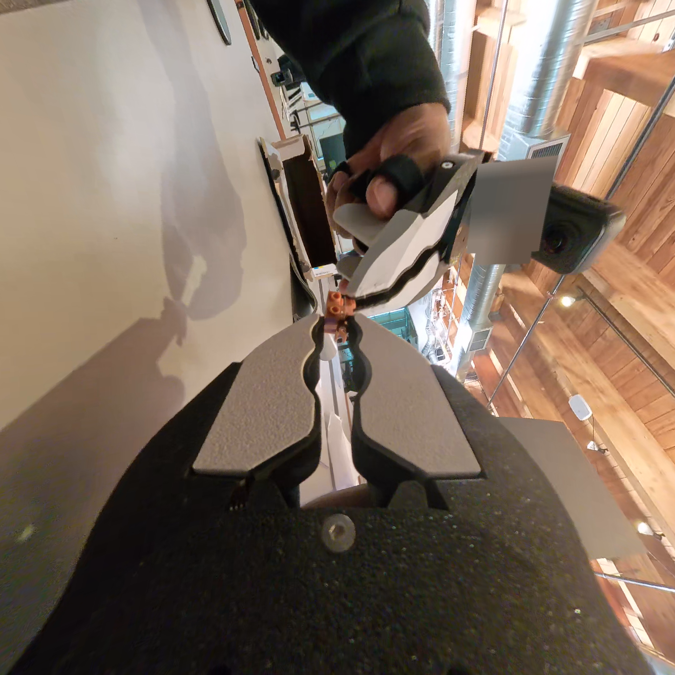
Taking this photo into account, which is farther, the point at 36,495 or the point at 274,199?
the point at 274,199

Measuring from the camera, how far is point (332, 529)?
5.2 cm

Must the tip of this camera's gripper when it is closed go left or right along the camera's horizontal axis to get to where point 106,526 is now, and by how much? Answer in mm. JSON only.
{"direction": "left", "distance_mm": 43}

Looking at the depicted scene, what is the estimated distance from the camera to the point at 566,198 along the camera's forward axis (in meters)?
0.176

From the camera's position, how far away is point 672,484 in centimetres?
259.0

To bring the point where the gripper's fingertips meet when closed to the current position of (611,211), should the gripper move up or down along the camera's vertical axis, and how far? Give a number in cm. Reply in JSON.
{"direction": "up", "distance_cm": 6.3}

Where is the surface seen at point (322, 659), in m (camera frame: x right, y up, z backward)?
(-0.002, -0.042, -0.037)

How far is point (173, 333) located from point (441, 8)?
18.342ft

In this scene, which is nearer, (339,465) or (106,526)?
(106,526)

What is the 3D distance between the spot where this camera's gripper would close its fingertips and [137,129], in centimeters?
15.9

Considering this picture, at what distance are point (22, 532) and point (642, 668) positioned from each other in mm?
130

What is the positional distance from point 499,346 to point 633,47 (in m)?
3.698

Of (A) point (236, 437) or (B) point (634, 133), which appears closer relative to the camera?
(A) point (236, 437)

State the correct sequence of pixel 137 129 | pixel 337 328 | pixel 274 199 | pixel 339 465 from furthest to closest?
pixel 274 199, pixel 339 465, pixel 137 129, pixel 337 328

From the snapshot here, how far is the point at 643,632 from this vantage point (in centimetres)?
322.1

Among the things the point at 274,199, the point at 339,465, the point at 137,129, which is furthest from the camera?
the point at 274,199

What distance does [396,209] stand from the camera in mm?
167

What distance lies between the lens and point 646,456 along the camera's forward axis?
273.8 cm

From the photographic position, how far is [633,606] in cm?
319.7

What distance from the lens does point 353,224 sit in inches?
6.69

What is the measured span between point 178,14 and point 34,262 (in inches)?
12.75

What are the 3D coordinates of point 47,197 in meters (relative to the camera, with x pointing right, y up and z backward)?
(-0.104, 0.050, -0.102)

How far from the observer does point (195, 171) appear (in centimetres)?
22.1

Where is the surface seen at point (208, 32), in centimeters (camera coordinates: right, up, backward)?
(-15.3, 36.0, -33.4)

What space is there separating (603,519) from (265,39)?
8.584ft

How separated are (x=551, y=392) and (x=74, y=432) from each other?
209.83 inches

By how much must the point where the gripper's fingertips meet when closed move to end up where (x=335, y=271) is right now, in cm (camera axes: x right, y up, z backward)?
(-0.5, 13.2, -46.4)
